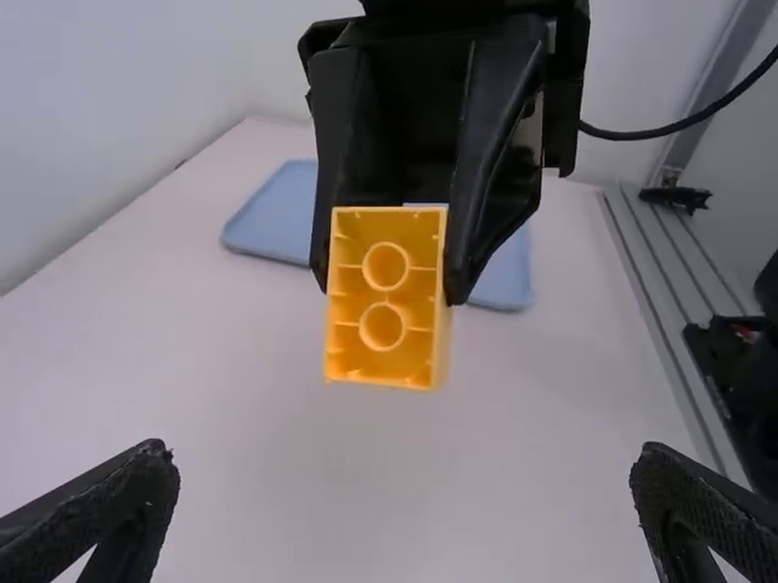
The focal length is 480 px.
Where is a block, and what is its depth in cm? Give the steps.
Pixel: (387, 310)
Edges: (386, 384), (393, 207)
Apparent size = √((393 − 386)² + (384 − 207)²) = 177 px
Physical size ≈ 4.6 cm
Distance from the camera = focal length × physical size / apparent size = 480 × 4.6 / 177 = 12.5 cm
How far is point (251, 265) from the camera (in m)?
0.55
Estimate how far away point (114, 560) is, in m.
0.08
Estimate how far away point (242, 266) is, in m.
0.55
